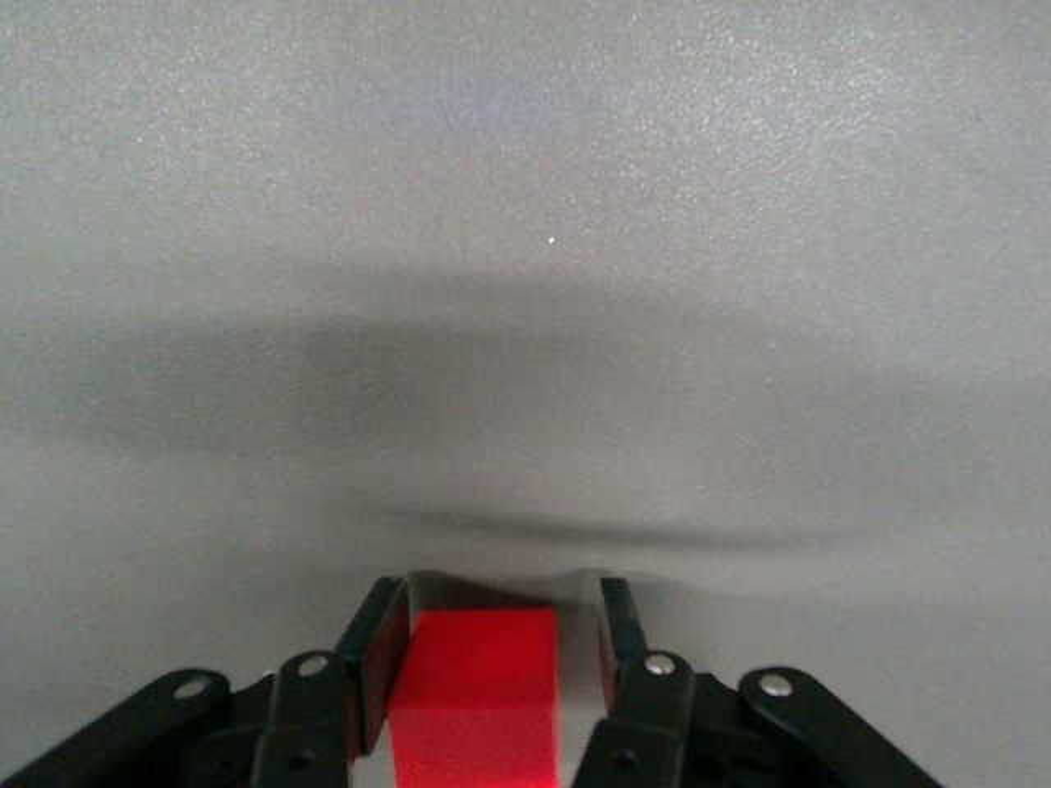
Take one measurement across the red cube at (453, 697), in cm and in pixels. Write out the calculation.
Real size ~ 3.4 cm
Endpoints: (391, 697), (557, 697)
Apparent size = 557 - 391 = 166 px
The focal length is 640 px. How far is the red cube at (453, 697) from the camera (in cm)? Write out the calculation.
Depth = focal length * real size / apparent size = 640 * 3.4 / 166 = 13.1 cm
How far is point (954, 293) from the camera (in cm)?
14.0
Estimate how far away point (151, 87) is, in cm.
13.3
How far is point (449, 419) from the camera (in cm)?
14.7
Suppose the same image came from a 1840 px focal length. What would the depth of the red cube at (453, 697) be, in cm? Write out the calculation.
Depth = focal length * real size / apparent size = 1840 * 3.4 / 166 = 37.7 cm
